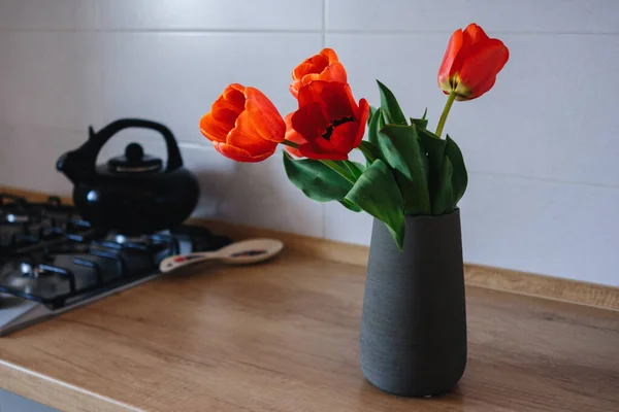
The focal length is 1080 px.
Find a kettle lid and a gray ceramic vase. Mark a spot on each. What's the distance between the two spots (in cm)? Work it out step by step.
Kettle lid: pixel (134, 161), depth ≈ 176.2 cm
Gray ceramic vase: pixel (415, 308), depth ≈ 132.4 cm
Offset in the image plane ≈ 45.8 cm
Depth offset = 176.2 - 132.4 = 43.8 cm
Straight-line distance = √(offset in the image plane² + depth offset²) = √(45.8² + 43.8²) = 63.4 cm
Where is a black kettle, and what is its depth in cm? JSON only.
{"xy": [130, 183], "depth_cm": 173.1}
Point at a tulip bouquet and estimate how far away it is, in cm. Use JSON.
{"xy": [343, 127], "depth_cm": 123.2}
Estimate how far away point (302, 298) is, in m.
1.616
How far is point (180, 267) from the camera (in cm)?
172.9
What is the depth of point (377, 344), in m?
1.350
